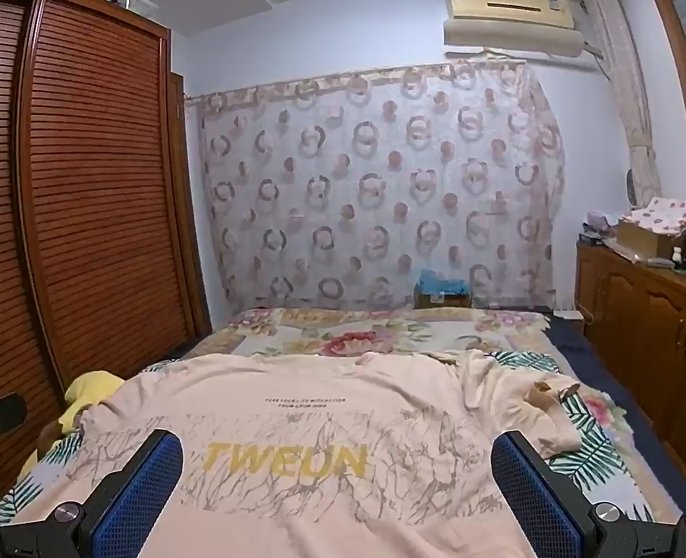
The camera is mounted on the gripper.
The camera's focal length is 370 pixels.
Pixel (548, 189) appears at a camera distance of 1.99 m.
Comparing pixel (587, 177) and pixel (58, 478), the smaller distance from the camera belongs to pixel (58, 478).
The distance between the lens and pixel (362, 270) is 2.33 m.
The 3D distance between pixel (361, 181) and pixel (194, 133) comes to 1.24 m.
The camera depth at pixel (361, 181) is 2.24 m.
